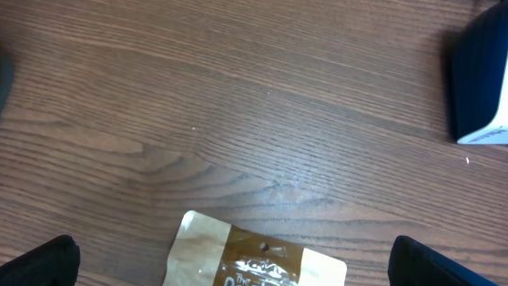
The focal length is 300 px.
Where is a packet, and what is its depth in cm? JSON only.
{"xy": [239, 270], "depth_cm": 24.9}
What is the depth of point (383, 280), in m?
0.27
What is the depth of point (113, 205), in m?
0.27
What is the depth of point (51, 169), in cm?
27.3
